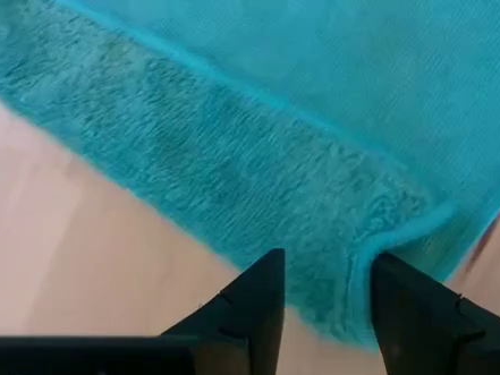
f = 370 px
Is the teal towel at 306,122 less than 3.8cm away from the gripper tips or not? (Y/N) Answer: N
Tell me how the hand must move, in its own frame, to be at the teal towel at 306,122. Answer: 0.5cm left; 3.9cm up; 3.5cm forward
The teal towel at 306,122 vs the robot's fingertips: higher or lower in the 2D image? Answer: higher
